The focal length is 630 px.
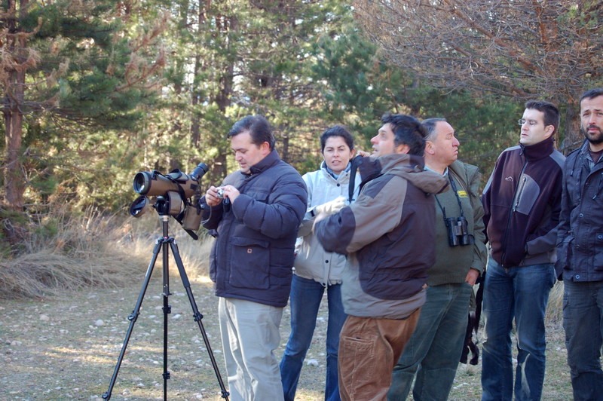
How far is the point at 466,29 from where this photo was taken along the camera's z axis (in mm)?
6184

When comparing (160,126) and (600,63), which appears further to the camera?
(160,126)

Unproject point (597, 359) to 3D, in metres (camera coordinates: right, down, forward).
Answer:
(1.67, 0.89, 3.53)

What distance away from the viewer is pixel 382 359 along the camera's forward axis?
9.54 ft

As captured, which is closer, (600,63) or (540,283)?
(540,283)

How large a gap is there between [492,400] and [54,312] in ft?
16.9

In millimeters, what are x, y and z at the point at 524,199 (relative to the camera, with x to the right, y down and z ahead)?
(1387, -7, 3891)

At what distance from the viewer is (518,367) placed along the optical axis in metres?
3.96

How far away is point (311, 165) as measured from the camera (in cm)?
1270

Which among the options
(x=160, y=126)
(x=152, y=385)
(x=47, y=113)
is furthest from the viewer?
(x=160, y=126)

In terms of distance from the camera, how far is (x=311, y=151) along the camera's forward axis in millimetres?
15219

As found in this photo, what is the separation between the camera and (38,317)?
22.7 ft

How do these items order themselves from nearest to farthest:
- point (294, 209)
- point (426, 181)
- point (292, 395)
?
point (426, 181)
point (294, 209)
point (292, 395)

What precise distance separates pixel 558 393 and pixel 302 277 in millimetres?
2222

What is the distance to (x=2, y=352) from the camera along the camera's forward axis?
5.59 m

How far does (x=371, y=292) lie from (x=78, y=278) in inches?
256

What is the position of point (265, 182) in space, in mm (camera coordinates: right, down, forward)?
(-206, -102, 3598)

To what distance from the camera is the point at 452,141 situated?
12.1 ft

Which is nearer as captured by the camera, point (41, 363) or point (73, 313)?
point (41, 363)

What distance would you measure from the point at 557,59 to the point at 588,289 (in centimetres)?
297

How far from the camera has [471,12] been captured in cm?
586

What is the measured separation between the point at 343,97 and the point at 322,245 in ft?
26.3

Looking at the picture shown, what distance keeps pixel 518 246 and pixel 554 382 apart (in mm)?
1737
